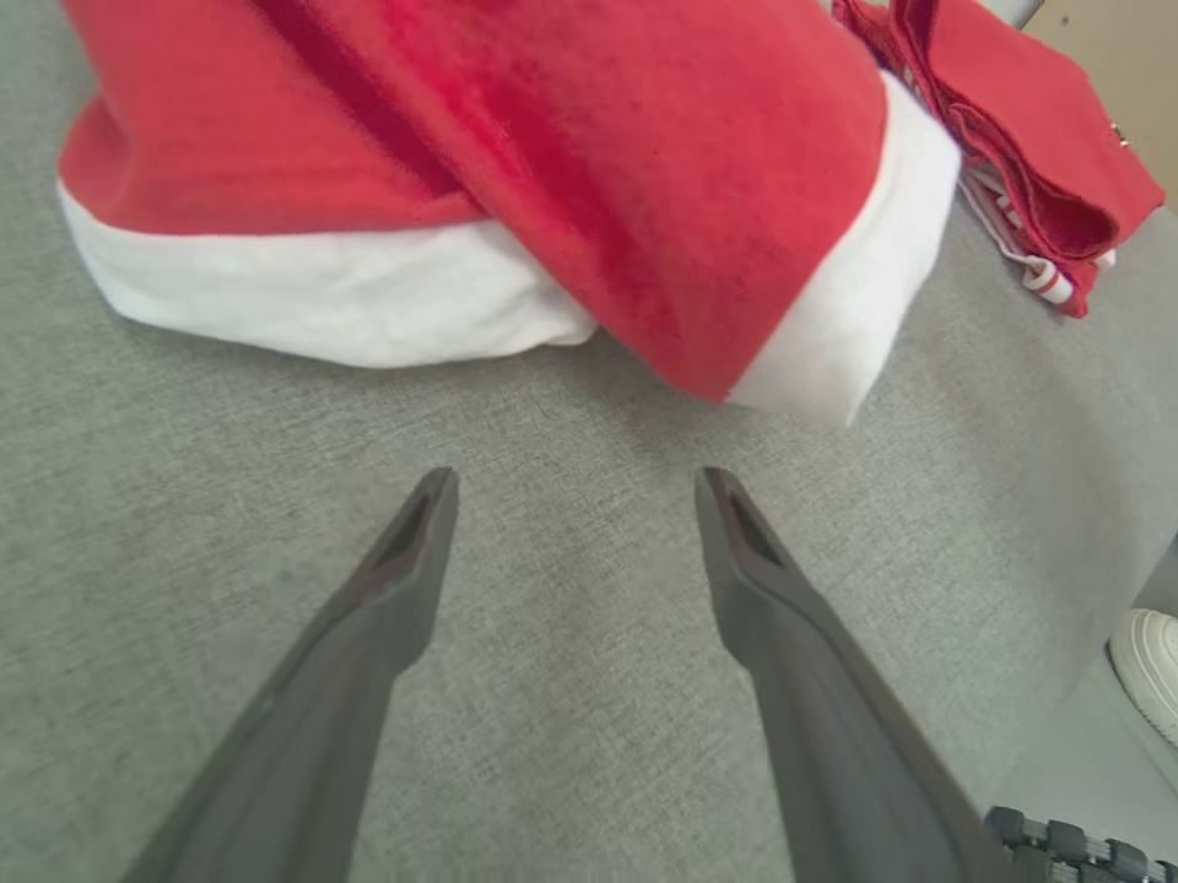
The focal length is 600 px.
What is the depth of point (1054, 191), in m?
0.23
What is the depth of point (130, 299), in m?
0.12
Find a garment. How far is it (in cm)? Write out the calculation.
Pixel: (520, 161)
Edge pixels: (61, 192), (949, 212)
Span in pixels = sqrt((949 - 61)**2 + (212 - 192)**2) = 888 px
Actual span ~ 16.4 cm
Depth = focal length * actual span / span in pixels = 600 * 16.4 / 888 = 11.1 cm
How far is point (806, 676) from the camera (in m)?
0.06
